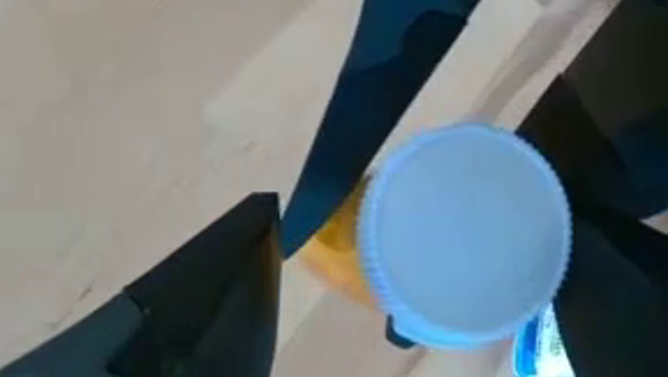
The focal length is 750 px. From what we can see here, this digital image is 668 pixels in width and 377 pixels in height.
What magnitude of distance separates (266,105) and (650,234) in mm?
266

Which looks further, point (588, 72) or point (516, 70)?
point (516, 70)

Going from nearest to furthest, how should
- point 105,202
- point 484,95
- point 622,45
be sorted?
point 622,45
point 105,202
point 484,95

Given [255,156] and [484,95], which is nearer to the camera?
[255,156]

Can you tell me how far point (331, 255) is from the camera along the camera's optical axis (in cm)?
14.8

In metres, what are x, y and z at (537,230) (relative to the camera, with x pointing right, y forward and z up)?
(0.026, 0.094, -0.005)

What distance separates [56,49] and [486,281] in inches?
10.78

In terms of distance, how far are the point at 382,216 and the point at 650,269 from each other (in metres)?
0.031

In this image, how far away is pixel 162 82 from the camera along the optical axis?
0.330 metres

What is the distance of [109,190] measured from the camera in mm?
311

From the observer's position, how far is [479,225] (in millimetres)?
94

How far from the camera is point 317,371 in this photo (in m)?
0.320

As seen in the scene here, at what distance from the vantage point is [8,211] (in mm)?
296

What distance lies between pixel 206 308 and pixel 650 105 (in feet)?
0.240

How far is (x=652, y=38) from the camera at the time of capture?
0.395ft

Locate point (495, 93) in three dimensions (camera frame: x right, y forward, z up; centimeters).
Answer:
(8.5, 38.6, 5.0)

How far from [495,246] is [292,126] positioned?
25.6cm

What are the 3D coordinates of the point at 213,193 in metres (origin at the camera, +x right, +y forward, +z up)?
(-0.052, 0.325, -0.001)

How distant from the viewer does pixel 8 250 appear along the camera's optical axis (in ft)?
0.960

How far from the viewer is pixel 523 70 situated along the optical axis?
0.397 m

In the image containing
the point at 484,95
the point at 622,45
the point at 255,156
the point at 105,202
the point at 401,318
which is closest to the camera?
the point at 401,318

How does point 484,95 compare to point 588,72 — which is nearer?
point 588,72

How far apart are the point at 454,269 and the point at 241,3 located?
284 mm
